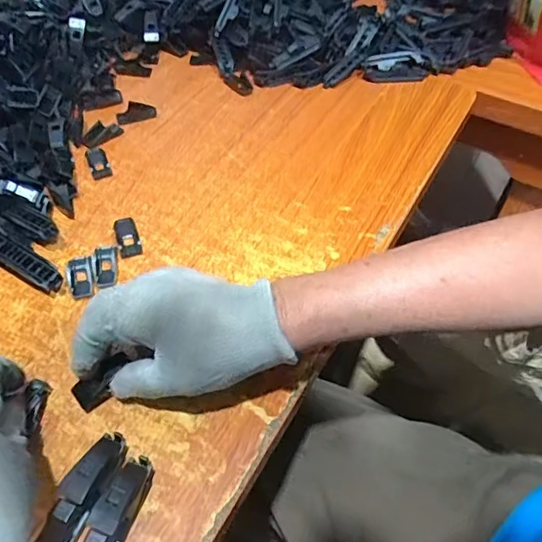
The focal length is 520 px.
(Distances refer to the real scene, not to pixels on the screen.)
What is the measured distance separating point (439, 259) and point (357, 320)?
6.4cm

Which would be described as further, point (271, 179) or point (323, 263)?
point (271, 179)

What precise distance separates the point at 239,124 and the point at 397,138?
164mm

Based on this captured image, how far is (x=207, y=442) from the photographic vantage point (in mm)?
337

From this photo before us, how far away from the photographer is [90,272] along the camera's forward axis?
411mm

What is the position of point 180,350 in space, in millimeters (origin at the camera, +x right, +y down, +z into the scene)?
(-54, 47, 309)

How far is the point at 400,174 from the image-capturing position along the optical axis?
19.73 inches

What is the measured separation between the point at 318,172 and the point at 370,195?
0.055 metres

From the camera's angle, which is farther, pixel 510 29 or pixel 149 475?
pixel 510 29

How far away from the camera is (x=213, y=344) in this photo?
309mm

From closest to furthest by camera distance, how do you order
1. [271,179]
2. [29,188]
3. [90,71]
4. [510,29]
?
[29,188] → [271,179] → [90,71] → [510,29]

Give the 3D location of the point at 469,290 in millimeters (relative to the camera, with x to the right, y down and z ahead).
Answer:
(120, 12, 320)

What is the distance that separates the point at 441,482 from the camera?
41.4 centimetres

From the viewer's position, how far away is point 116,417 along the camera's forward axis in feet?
1.133

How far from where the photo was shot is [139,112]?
541 mm

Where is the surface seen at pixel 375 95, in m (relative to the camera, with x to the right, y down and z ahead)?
(0.117, -0.197, 0.583)

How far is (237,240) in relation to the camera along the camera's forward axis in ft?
1.463

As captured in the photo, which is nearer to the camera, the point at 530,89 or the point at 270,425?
the point at 270,425

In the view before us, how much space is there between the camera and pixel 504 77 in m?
0.616

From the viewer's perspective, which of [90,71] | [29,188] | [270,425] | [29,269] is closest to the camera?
[270,425]

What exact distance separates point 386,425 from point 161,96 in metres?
0.414

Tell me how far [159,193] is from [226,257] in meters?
0.099

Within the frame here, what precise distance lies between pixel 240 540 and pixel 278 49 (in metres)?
0.595
